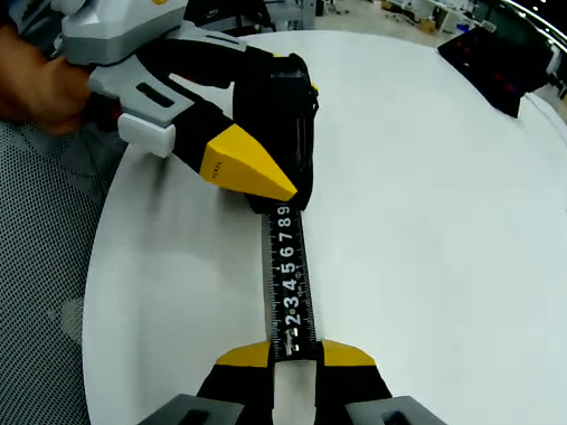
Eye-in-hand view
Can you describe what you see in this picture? On a white table in an office, a black ruler with white numbers lies between your gripper's black and yellow fingers and another, similar gripper that a person seems to be holding at its far end.
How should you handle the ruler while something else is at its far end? Grip the near end gently and don't pull or twist until the far end is released.
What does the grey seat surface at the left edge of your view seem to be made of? It seems to be a woven mesh fabric.
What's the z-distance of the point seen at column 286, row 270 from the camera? It's about 11.7 cm away.
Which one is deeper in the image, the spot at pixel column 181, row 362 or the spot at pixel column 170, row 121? The spot at pixel column 181, row 362 is more distant.
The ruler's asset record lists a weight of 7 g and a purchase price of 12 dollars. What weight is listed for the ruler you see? 7 g
